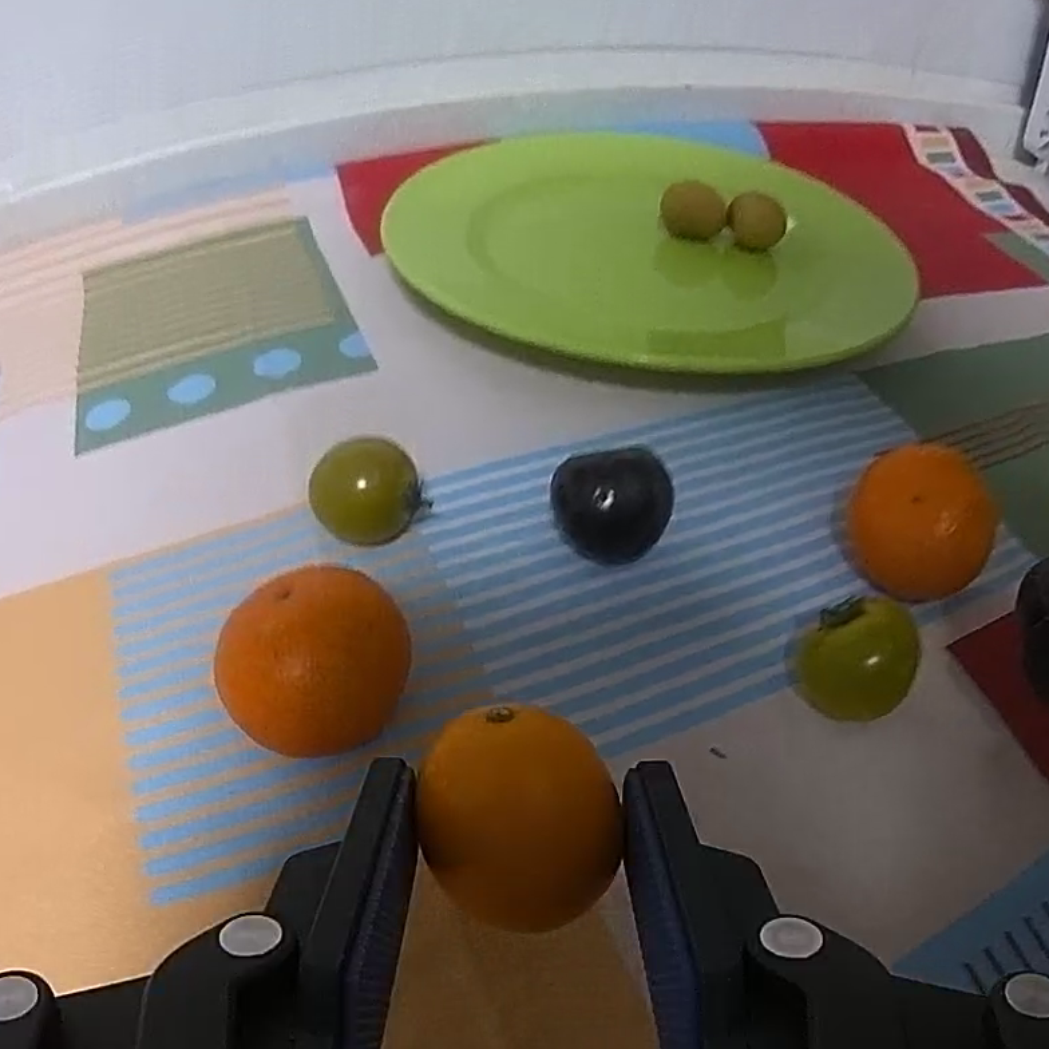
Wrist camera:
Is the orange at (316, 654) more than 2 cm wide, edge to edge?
yes

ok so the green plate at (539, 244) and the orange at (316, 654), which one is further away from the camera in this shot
the green plate

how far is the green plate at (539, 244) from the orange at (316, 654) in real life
228 mm

